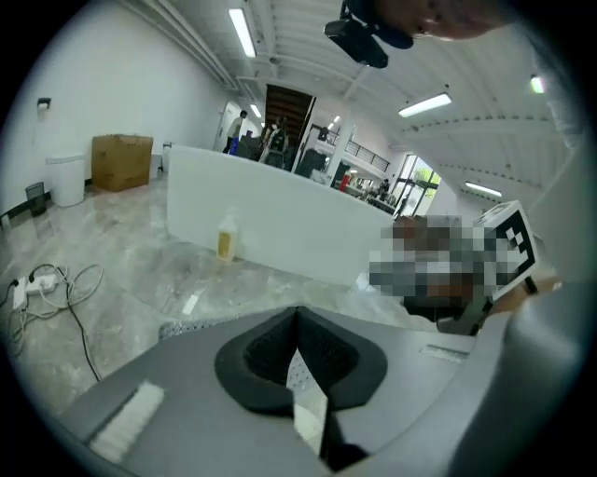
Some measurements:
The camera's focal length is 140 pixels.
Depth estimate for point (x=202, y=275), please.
It's roughly 639 mm from the lens.

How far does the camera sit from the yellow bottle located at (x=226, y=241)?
724 mm.

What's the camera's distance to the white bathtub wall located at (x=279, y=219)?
It's about 754 mm away.

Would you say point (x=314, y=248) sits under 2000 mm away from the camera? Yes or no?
Yes.

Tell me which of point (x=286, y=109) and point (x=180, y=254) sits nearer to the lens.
Point (x=180, y=254) is closer.

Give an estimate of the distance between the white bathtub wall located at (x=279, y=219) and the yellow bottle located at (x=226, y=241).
Just about 319 mm.

